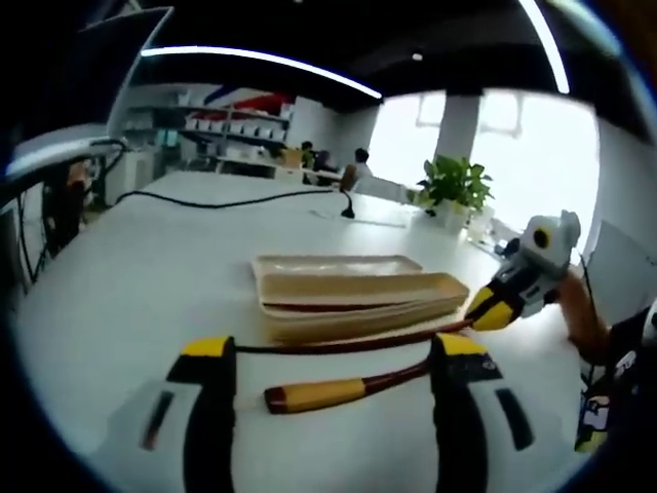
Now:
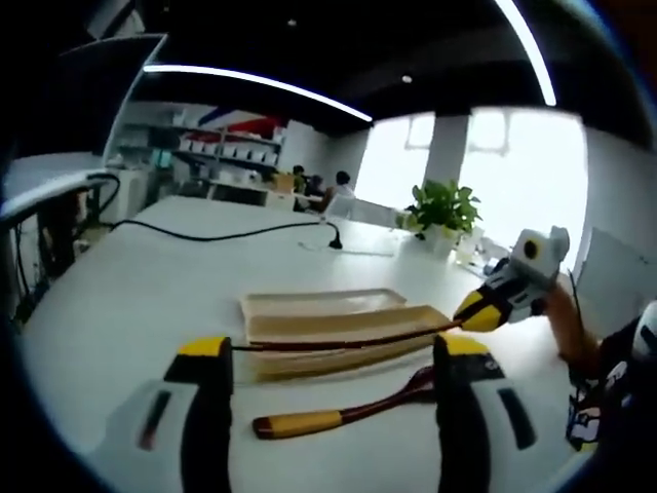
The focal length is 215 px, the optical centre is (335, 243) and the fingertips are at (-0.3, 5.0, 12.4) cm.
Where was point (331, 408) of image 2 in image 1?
[350, 376]
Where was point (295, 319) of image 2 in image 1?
[308, 280]
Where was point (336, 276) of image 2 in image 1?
[349, 242]
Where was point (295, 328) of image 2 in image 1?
[309, 289]
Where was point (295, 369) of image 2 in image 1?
[309, 329]
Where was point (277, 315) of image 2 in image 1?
[290, 276]
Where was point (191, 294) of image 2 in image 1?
[199, 258]
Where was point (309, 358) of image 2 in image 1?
[324, 319]
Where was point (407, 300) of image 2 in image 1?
[422, 267]
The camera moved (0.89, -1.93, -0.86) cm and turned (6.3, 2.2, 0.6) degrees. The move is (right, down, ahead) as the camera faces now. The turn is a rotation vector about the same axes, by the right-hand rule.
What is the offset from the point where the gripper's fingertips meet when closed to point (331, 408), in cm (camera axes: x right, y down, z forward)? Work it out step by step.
In image 1: (350, 376)
Lens distortion: too large to triangulate
Depth: about 11.9 cm
Right of the camera: about -0.3 cm
Down from the camera: about 11.7 cm
Offset = (right, down, depth) - fingertips = (-0.3, 11.7, 11.9) - (-0.3, 5.0, 12.4) = (0.0, 6.7, -0.5) cm
Would the fingertips close on that exact spot? no
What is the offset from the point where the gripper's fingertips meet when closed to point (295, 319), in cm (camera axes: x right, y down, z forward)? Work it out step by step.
In image 1: (308, 280)
Lens distortion: too large to triangulate
Depth: about 18.5 cm
Right of the camera: about -3.7 cm
Down from the camera: about 7.0 cm
Offset = (right, down, depth) - fingertips = (-3.7, 7.0, 18.5) - (-0.3, 5.0, 12.4) = (-3.4, 2.0, 6.1) cm
Would the fingertips close on that exact spot? no
